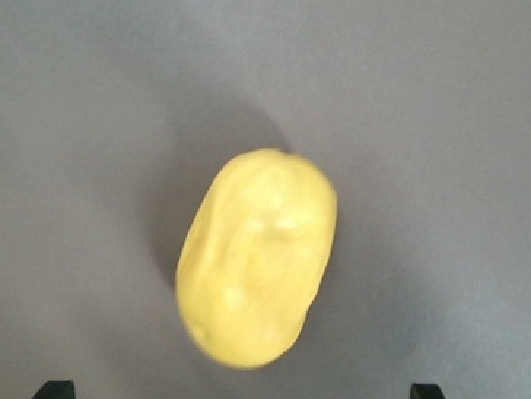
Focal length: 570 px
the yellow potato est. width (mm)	50
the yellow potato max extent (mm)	80
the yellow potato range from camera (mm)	189
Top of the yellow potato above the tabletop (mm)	70
